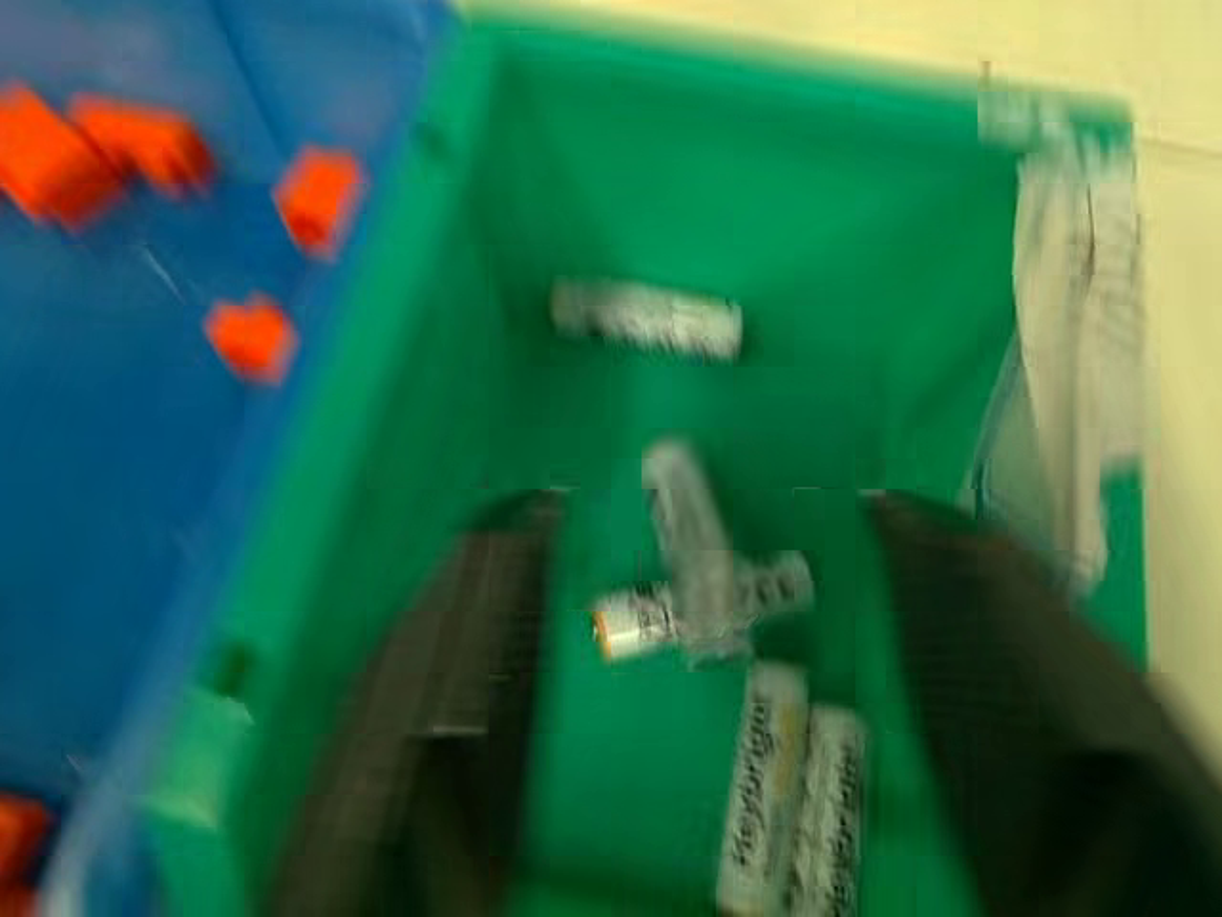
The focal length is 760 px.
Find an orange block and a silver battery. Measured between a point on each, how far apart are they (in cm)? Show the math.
Orange block: pixel (149, 142), depth ≈ 22.6 cm
Silver battery: pixel (646, 316), depth ≈ 20.5 cm
Offset across the image ≈ 16.0 cm
Depth offset = 22.6 − 20.5 = 2.1 cm
Distance = √(offset across the image² + depth offset²) = √(16.0² + 2.1²) = 16.1 cm
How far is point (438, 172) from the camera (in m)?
0.14
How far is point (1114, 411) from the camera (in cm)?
11.8
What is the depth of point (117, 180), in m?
0.23
